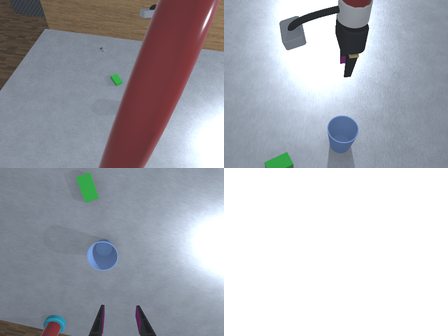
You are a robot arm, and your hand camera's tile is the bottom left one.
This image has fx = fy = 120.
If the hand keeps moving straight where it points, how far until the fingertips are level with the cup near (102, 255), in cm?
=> Looks like 29.9 cm.
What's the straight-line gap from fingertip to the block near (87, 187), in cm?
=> Approximately 34.1 cm.
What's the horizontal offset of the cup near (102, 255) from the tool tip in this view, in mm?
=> 47 mm left, roughly.
